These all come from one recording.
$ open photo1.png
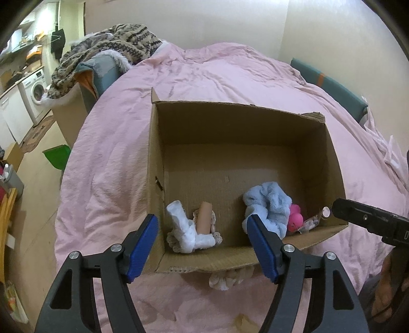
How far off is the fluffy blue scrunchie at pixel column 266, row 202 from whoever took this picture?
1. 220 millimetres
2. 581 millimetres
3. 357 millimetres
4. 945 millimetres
1
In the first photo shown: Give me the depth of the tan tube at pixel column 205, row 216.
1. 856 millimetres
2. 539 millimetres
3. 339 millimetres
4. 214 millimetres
4
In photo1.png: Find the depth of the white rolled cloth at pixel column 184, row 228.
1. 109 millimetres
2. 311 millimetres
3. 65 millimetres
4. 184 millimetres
4
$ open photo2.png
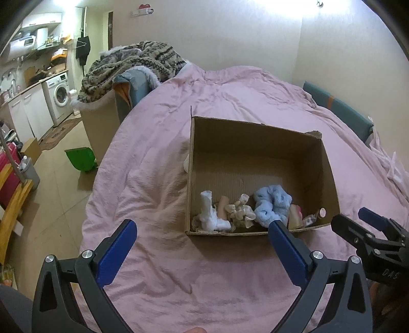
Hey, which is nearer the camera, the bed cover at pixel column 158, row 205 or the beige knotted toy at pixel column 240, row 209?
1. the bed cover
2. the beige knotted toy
2
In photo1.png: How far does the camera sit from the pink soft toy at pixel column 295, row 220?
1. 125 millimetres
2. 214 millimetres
2
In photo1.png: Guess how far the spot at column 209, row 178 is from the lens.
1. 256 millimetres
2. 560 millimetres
1
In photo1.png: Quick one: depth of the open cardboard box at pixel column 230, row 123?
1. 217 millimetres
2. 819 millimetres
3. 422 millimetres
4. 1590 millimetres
1
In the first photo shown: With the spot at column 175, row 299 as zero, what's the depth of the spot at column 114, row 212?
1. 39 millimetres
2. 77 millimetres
2
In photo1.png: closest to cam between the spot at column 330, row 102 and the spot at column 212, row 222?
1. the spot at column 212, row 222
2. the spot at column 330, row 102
1
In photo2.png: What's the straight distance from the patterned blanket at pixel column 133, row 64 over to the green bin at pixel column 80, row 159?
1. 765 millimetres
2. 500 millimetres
1
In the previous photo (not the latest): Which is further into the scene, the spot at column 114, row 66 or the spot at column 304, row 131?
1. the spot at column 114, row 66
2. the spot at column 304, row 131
1
